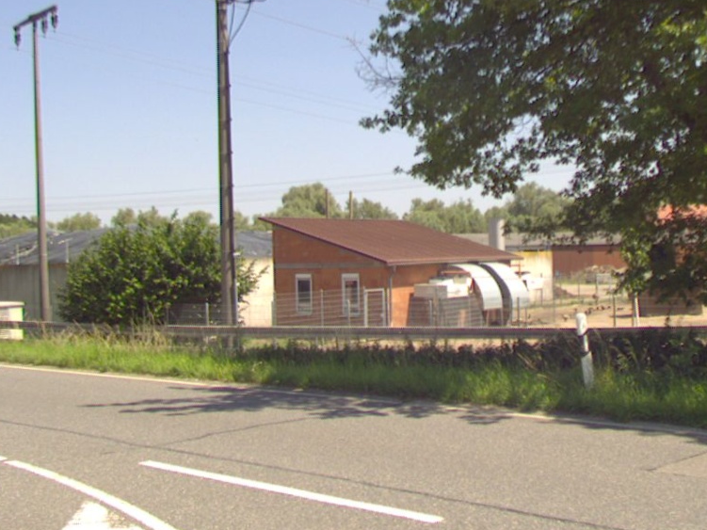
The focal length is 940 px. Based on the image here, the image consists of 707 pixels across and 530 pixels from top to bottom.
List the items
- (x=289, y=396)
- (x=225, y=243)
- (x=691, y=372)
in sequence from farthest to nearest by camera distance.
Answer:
(x=225, y=243)
(x=289, y=396)
(x=691, y=372)

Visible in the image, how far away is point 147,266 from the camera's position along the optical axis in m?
30.5

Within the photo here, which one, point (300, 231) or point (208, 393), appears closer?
point (208, 393)

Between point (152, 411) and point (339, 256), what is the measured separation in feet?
98.0

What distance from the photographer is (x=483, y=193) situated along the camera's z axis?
17.7 meters

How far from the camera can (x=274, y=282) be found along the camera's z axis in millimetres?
43095

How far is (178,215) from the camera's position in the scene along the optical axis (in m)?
32.5

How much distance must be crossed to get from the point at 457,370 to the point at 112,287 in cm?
2109

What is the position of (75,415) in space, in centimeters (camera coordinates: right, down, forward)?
(-309, 164, 1059)

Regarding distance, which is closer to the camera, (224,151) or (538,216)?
(538,216)

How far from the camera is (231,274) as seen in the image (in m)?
29.7

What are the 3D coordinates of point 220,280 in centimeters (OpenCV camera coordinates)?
(-418, 47, 2987)

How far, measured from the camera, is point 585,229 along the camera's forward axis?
1513cm

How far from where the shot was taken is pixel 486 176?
18492 mm

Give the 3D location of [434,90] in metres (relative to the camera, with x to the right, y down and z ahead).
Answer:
(1.15, -2.38, 13.18)

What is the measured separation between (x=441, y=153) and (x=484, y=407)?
682 cm

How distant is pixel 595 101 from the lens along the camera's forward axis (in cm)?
1233

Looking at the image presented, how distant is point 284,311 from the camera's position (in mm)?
42736

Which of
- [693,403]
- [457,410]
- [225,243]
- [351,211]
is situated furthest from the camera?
[351,211]

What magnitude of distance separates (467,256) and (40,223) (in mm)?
18928

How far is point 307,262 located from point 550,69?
27561 millimetres

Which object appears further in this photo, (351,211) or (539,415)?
(351,211)

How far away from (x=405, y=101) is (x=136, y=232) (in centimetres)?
1815
